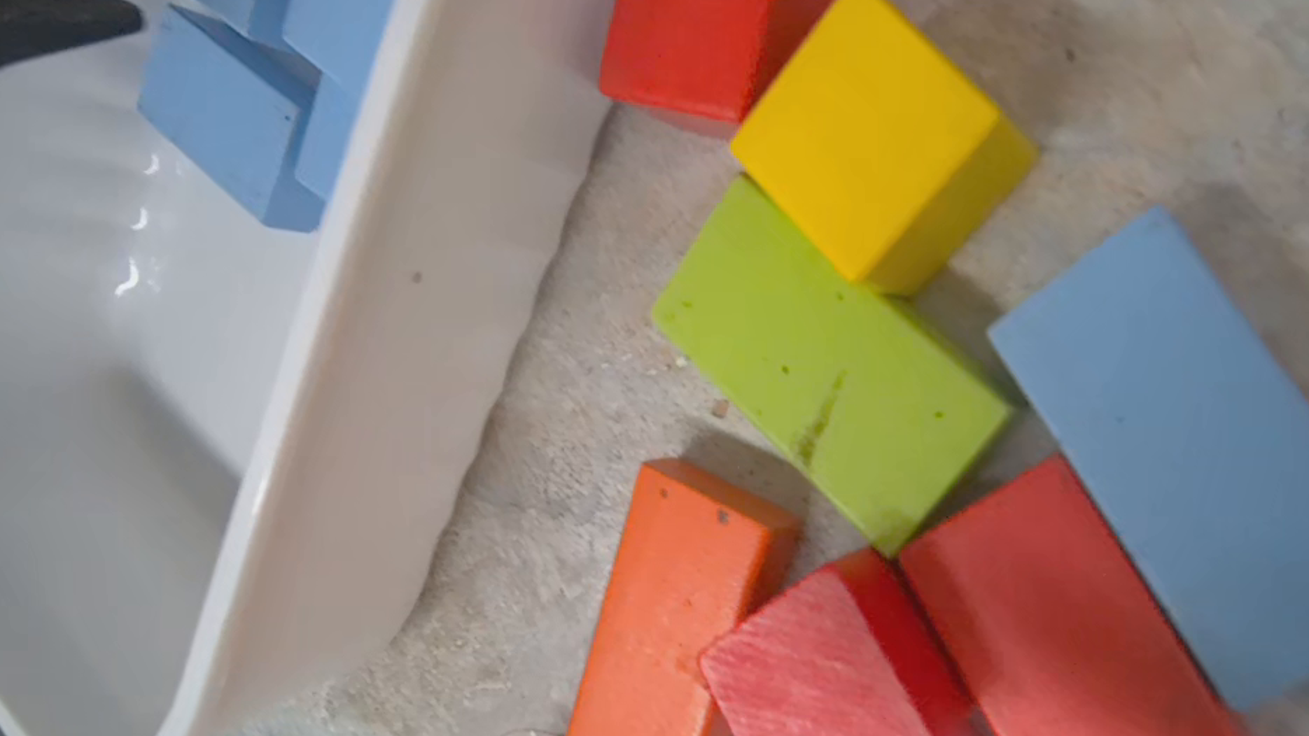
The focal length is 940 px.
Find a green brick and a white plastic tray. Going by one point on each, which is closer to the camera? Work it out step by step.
Green brick: pixel (851, 385), depth: about 15.5 cm
White plastic tray: pixel (161, 409), depth: about 26.8 cm
Comparison: 15.5 < 26.8
Closer: green brick
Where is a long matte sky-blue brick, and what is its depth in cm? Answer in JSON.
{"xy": [1281, 565], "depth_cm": 12.6}
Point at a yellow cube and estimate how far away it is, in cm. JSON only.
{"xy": [879, 146], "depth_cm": 13.7}
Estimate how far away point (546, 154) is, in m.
0.175
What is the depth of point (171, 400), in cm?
26.9
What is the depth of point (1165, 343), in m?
0.132
